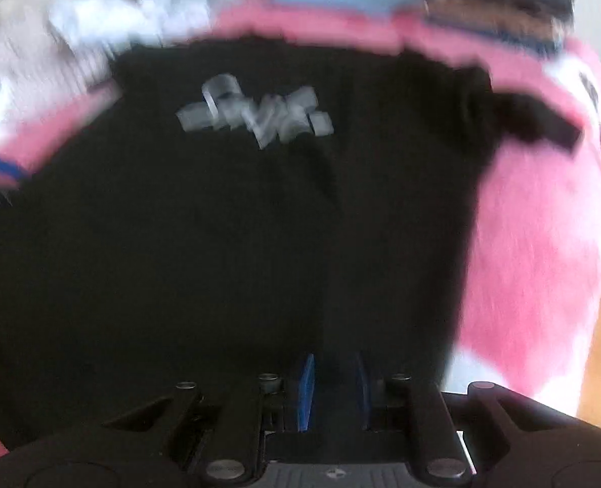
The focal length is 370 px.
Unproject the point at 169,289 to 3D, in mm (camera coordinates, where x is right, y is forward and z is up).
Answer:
(-93, 253, -31)

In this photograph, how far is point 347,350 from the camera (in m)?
0.20

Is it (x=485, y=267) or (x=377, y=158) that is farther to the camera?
(x=377, y=158)

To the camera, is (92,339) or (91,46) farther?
(91,46)

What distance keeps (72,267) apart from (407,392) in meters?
0.30

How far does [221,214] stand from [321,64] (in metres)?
0.28

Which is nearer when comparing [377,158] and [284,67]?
[377,158]

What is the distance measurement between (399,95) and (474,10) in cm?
27.6

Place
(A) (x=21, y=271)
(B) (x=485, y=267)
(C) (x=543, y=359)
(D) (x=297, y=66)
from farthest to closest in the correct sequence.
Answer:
(D) (x=297, y=66) > (A) (x=21, y=271) > (B) (x=485, y=267) > (C) (x=543, y=359)

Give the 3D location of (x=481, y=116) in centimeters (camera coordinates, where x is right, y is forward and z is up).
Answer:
(16.3, 30.4, 12.1)

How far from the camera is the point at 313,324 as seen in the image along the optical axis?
21.9 centimetres

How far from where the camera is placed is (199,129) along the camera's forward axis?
379 mm

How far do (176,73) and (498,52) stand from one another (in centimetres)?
48.7

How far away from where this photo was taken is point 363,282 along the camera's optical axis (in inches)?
9.10

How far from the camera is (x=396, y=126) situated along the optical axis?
32.9 cm

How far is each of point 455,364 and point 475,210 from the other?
0.408ft

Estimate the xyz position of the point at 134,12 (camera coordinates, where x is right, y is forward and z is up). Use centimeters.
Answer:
(-31.2, 54.6, 42.6)

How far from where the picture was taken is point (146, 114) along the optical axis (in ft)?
1.37

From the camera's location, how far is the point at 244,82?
0.43m

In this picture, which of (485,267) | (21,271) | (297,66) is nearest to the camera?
(485,267)

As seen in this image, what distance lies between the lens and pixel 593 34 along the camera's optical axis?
2.922 feet

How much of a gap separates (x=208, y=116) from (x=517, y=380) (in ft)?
1.24

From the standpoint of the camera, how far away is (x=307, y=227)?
0.27m
